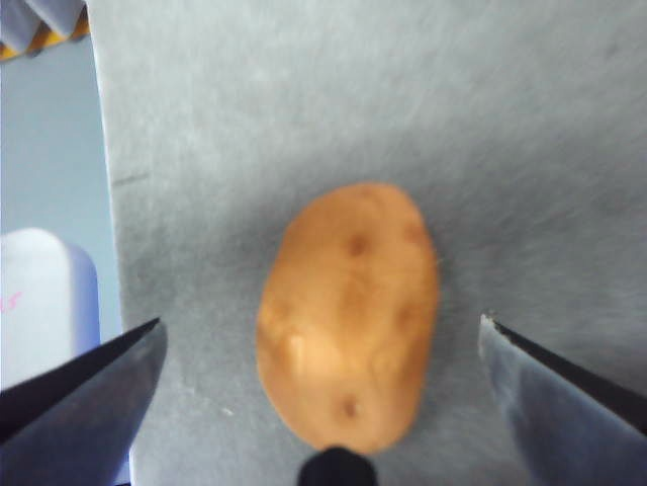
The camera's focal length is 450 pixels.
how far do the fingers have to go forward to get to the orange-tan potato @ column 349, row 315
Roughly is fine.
1 cm
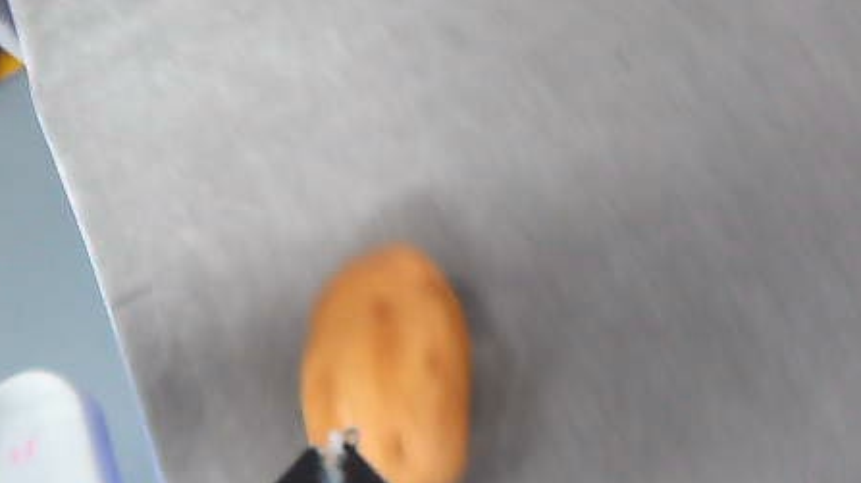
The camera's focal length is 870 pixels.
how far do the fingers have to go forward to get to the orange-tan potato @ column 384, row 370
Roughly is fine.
16 cm
